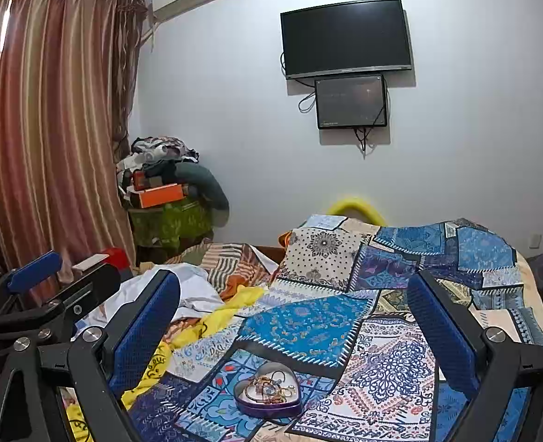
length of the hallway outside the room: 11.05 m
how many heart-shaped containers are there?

there's one heart-shaped container.

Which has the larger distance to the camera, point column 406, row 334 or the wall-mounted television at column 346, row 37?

wall-mounted television at column 346, row 37

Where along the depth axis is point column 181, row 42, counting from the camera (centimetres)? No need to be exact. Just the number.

182

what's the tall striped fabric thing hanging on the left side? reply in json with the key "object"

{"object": "curtain"}

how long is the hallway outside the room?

11.05 m

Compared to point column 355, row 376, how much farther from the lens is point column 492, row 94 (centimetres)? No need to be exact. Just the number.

75

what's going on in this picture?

a two-fingered gripper with blue pads is facing a bed with a patchwork cover, with a small container of jewelry on it, a pile of clothes in the corner and dark screens up on the wall.

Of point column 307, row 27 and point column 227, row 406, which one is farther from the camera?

point column 307, row 27

